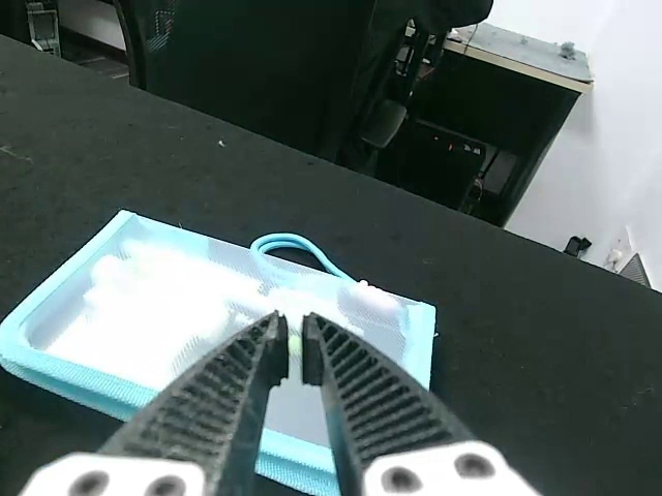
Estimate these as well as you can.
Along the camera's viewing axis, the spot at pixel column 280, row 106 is 28.9 inches out.
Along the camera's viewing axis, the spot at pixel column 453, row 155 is 55.6 inches out.
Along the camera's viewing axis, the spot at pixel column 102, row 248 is 11.6 inches out.
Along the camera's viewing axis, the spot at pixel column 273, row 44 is 26.5 inches out.
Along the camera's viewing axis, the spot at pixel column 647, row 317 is 14.4 inches out.
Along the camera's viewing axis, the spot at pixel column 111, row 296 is 10.9 inches out.
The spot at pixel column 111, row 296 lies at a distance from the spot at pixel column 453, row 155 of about 50.1 inches.
